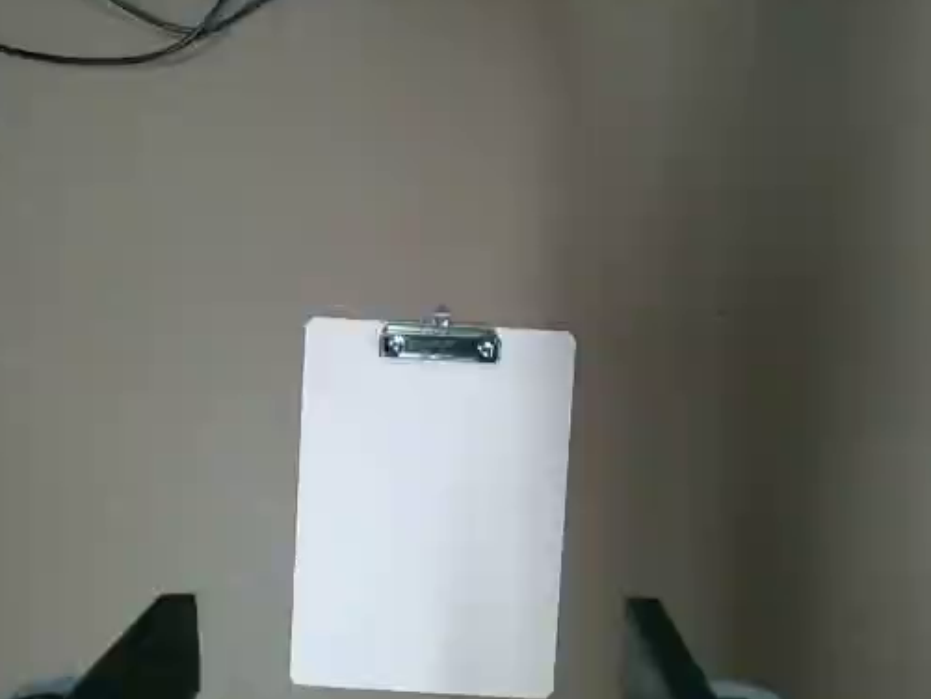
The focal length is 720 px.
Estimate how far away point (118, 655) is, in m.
0.113
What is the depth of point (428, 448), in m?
0.602
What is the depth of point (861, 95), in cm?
59.3
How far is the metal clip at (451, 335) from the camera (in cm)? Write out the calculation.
Actual size: about 9.7 cm
Edge pixels: (382, 331), (498, 338)
Size in the image = sqrt((498 - 382)^2 + (338 - 331)^2) = 116 px
Distance from the camera = focal length * actual size / size in the image = 720 * 9.7 / 116 = 60.2 cm
